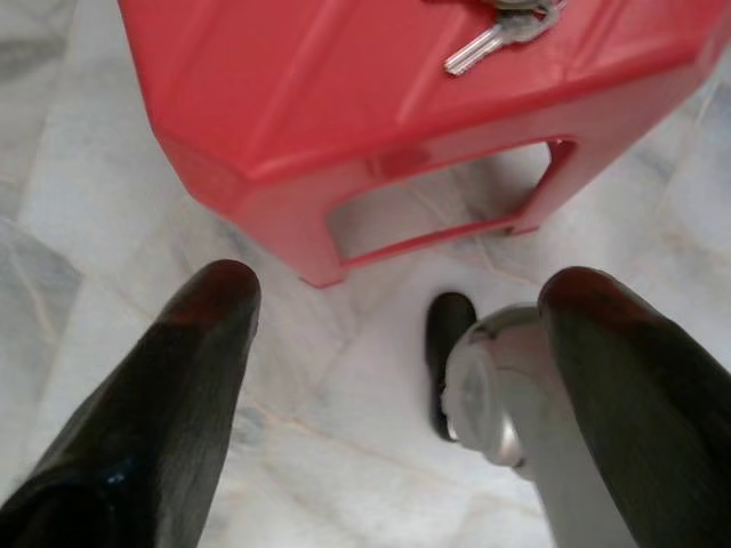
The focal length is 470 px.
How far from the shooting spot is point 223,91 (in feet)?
0.67

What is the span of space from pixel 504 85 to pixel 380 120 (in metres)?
0.06

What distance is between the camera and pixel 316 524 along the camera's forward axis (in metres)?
0.62

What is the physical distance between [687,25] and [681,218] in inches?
20.27

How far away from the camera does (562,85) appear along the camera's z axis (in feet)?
0.65

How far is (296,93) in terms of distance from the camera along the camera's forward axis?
0.664 ft

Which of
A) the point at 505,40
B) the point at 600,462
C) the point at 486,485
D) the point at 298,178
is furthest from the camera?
the point at 486,485

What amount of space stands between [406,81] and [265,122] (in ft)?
0.21

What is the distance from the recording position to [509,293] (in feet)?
2.02

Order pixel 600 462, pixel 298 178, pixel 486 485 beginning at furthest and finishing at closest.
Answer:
1. pixel 486 485
2. pixel 298 178
3. pixel 600 462

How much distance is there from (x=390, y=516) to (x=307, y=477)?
4.80 inches

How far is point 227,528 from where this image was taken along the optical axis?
63.3cm

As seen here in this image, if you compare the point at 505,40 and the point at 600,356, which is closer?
the point at 600,356

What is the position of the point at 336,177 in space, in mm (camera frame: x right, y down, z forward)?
(-16, -47, 233)

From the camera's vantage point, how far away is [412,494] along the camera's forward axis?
615mm

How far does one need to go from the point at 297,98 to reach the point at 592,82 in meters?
0.13

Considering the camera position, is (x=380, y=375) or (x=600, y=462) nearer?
(x=600, y=462)

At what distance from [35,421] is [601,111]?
2.612 ft

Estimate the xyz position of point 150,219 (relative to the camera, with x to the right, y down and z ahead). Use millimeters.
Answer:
(-308, -72, 653)

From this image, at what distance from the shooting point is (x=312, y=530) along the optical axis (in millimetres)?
625

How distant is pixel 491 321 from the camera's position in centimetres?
36.3

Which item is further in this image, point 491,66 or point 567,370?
point 491,66

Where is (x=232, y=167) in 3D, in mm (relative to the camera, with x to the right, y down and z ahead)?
(-62, -47, 213)
